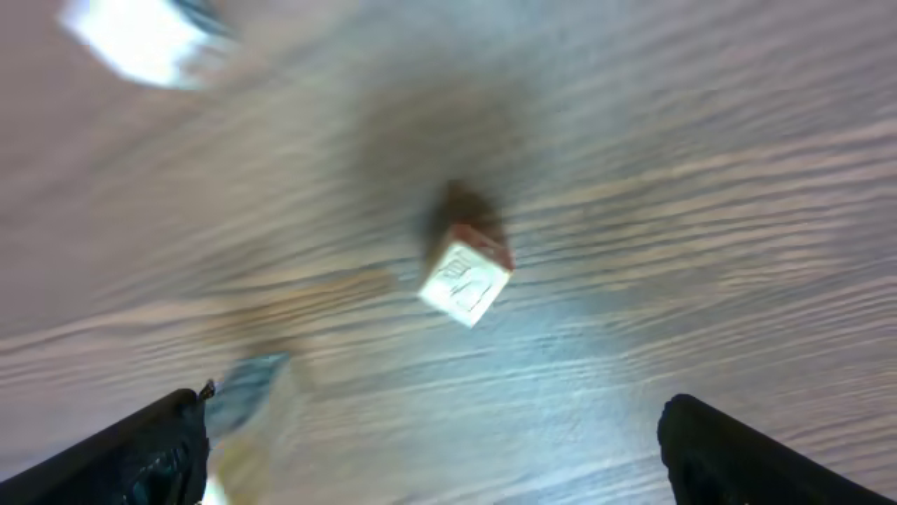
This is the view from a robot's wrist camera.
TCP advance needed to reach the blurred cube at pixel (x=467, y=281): 9.9 cm
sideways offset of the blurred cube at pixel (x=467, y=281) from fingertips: right by 0.9 cm
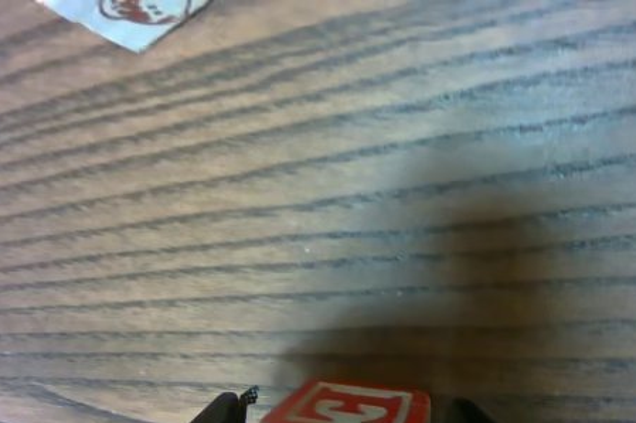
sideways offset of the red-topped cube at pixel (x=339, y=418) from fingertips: left by 0.3 cm
